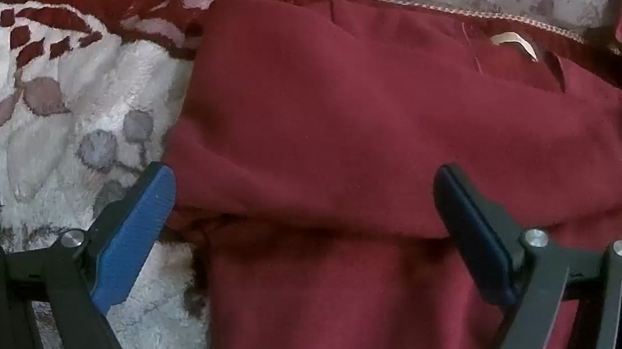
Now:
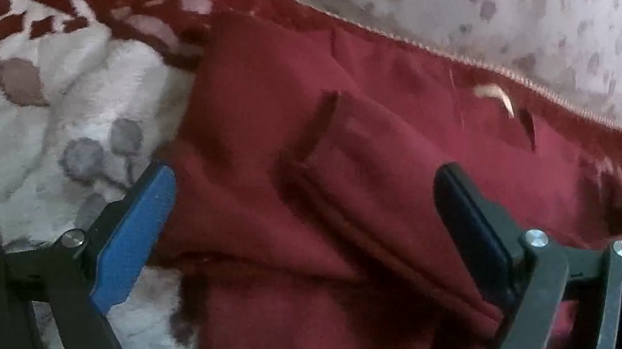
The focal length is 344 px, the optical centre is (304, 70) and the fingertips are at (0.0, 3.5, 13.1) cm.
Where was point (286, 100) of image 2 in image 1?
[285, 68]
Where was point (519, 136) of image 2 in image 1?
[546, 79]
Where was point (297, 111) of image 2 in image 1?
[298, 76]
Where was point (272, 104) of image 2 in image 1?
[266, 71]
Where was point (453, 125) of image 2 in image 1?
[469, 72]
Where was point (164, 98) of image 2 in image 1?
[172, 87]
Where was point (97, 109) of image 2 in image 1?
[108, 104]
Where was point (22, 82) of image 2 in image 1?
[44, 96]
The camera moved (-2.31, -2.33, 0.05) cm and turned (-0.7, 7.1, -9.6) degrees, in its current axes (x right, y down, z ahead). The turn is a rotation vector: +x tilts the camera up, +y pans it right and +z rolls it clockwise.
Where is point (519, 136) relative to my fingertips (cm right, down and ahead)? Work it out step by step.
In image 1: (546, 79)
Lens distortion: too large to triangulate
Depth by eye ≈ 26.3 cm
Right of the camera ≈ 19.4 cm
Down from the camera ≈ 6.0 cm
Offset = (right, down, depth) - fingertips = (19.4, 6.0, 26.3) - (0.0, 3.5, 13.1) = (19.4, 2.5, 13.2) cm
Is that point where the fingertips would close? no
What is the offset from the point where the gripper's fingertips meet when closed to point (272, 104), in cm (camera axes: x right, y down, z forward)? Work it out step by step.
In image 1: (266, 71)
Lens distortion: small
Corrected for the turn = (266, 71) rotated by (0.7, -7.1, 9.6) degrees = (223, 57)
Shift in x = 223 - 272 = -49 px
Pixels from centre = 223 - 304 = -81 px
Depth = (focal length * move right - pixels from centre * move ahead) / shift = (344 * (-2.31) - (-81) * 0.05) / (-49) = (-794.64 - (-4.05)) / (-49) = -790.59 / (-49) = 16.1 cm
Right of the camera = (x - centre x) * depth / focal length = (272 - 304) * 16.1 / 344 = -1.5 cm
Down from the camera = (y - centre y) * depth / focal length = (104 - 70) * 16.1 / 344 = 1.6 cm
Offset = (right, down, depth) - fingertips = (-1.5, 1.6, 16.1) - (0.0, 3.5, 13.1) = (-1.5, -1.9, 3.0) cm
Is that point where the fingertips would close? no
